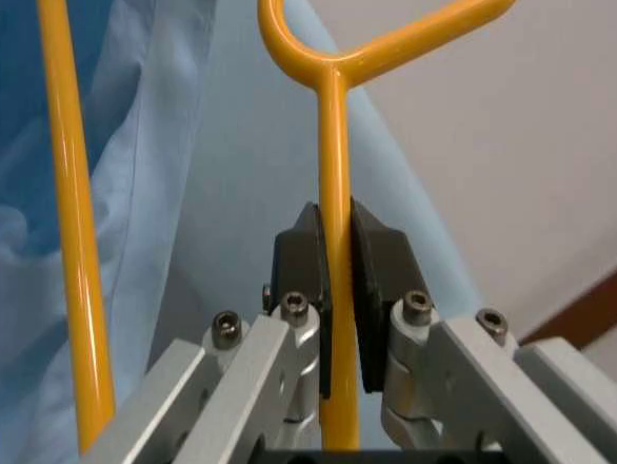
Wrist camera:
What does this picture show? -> A gripper with silver arms and black pads grips a glossy yellow rod that forks at the top, with blue fabric and a pale surface behind it.
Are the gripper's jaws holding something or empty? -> The jaws are holding something between them.
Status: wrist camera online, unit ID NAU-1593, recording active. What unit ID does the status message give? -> NAU-1593
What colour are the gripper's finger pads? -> The finger pads are black.
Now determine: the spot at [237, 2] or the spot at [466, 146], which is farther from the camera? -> The spot at [466, 146]
